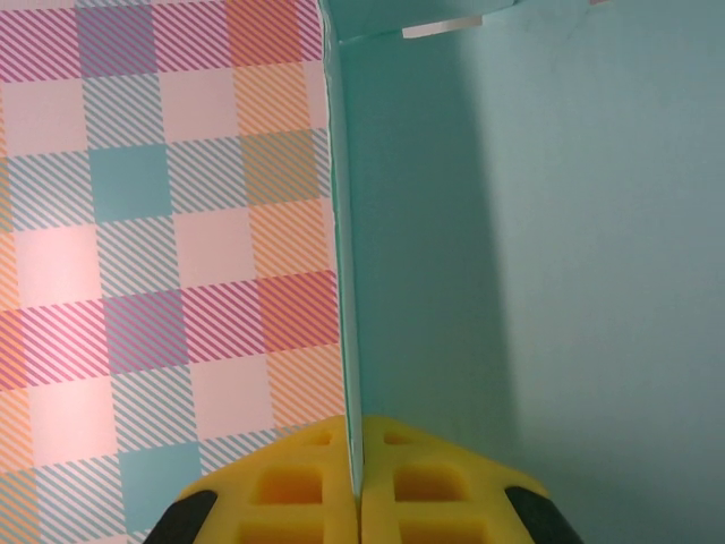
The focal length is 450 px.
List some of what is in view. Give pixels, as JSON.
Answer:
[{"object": "paper box", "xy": [544, 261]}]

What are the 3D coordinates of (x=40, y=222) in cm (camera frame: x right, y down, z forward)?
(-36.4, -5.8, 50.8)

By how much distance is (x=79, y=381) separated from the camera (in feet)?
1.638

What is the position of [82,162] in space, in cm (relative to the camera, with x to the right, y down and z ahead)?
(-32.2, -13.0, 51.8)

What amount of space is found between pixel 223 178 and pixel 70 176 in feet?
0.576

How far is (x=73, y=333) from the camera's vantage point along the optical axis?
1.648 ft

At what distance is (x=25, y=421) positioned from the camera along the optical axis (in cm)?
49.0

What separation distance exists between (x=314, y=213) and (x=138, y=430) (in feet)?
1.051

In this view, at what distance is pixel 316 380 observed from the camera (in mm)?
524

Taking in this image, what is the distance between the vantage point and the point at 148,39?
0.537 m

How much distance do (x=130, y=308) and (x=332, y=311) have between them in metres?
0.233

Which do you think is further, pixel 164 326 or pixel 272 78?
pixel 272 78

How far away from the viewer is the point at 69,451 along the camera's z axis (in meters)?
0.493

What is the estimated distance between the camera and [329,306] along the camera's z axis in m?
0.532

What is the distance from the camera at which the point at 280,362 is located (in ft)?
1.712

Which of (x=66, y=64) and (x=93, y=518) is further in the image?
(x=66, y=64)

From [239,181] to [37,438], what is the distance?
0.366m
